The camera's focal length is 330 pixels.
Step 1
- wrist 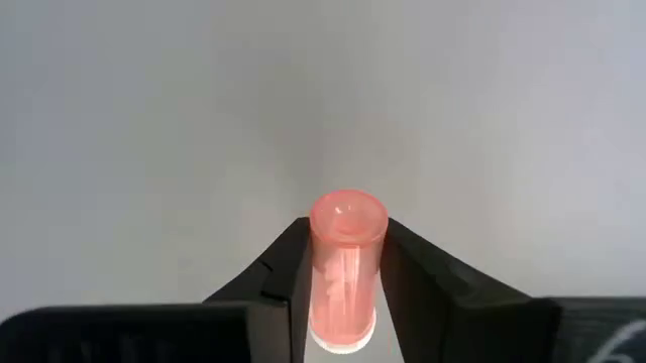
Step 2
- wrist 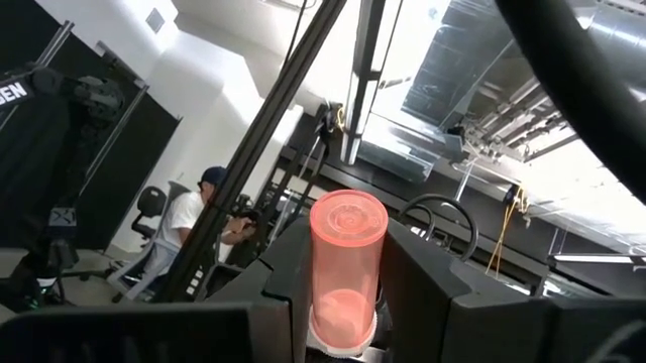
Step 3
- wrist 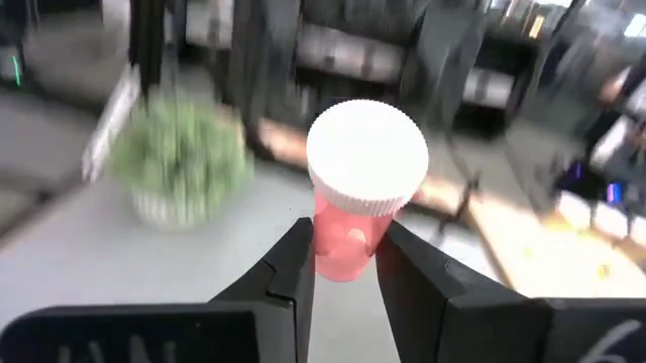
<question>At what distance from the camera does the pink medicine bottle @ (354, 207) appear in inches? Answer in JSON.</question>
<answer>{"result_in": 2.5}</answer>
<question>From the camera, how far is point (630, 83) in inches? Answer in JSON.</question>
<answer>{"result_in": 129.2}</answer>
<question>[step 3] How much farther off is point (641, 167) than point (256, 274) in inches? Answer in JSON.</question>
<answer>{"result_in": 113.3}</answer>
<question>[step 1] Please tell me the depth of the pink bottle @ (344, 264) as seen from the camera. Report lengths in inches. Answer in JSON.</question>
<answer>{"result_in": 3.6}</answer>
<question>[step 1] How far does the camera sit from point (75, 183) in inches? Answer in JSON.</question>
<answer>{"result_in": 5.0}</answer>
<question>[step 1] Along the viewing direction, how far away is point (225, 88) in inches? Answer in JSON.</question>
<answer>{"result_in": 4.9}</answer>
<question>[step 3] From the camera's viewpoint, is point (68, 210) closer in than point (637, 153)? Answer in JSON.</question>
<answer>{"result": true}</answer>
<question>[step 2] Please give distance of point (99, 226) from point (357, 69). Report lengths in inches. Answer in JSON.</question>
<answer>{"result_in": 116.6}</answer>
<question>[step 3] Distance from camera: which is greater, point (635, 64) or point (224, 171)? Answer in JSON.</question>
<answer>{"result": "point (635, 64)"}</answer>
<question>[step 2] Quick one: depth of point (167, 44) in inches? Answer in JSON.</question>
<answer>{"result_in": 142.1}</answer>
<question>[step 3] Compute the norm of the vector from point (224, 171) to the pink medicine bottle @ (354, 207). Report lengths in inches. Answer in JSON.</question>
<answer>{"result_in": 12.9}</answer>
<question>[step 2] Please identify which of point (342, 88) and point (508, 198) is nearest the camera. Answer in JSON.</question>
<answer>{"result": "point (342, 88)"}</answer>
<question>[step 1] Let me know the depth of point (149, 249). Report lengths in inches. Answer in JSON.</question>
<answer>{"result_in": 5.5}</answer>
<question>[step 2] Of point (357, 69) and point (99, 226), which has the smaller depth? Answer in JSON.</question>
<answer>{"result": "point (357, 69)"}</answer>
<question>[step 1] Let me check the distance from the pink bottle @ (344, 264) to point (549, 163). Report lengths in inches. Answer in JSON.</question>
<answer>{"result_in": 4.9}</answer>
